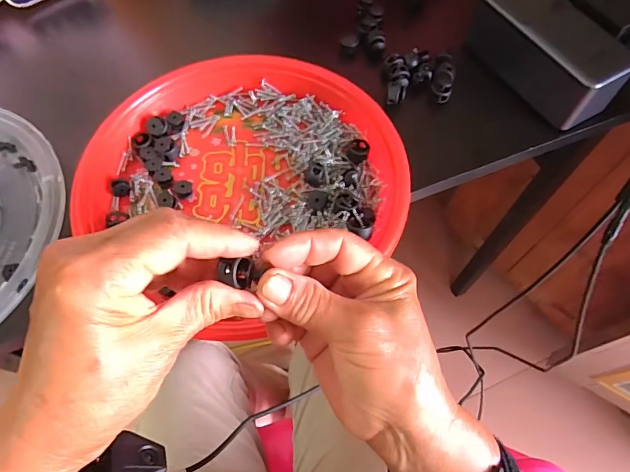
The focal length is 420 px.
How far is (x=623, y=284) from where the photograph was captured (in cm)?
73.8

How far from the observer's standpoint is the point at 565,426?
3.759 feet

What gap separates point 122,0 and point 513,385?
4.388ft

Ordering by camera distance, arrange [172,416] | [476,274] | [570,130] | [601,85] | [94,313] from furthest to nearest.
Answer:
1. [476,274]
2. [172,416]
3. [570,130]
4. [601,85]
5. [94,313]

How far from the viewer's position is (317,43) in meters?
0.53

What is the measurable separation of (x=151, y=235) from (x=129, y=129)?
0.721 ft

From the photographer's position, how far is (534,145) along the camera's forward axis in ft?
1.16

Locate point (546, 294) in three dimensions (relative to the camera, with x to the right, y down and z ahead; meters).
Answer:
(0.526, 0.135, 0.950)

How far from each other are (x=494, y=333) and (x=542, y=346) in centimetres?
12.5

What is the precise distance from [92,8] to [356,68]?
30.6 cm

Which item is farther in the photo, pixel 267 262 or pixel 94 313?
pixel 267 262

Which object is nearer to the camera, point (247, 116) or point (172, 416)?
point (247, 116)

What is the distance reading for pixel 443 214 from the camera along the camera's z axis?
3.644 feet

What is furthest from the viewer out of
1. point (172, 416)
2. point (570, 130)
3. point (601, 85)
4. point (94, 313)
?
point (172, 416)

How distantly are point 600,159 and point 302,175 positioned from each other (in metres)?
0.58

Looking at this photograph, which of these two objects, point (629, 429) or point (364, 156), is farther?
point (629, 429)

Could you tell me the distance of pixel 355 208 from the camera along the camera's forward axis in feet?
0.98

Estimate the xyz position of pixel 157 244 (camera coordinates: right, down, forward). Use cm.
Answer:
(-6.2, 0.4, 16.4)

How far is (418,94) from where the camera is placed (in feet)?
1.28

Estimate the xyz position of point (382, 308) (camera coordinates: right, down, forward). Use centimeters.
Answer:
(3.3, 3.6, 20.2)

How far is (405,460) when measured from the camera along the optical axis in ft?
0.68

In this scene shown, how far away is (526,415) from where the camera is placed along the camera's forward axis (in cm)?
125.7

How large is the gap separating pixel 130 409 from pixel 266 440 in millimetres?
470
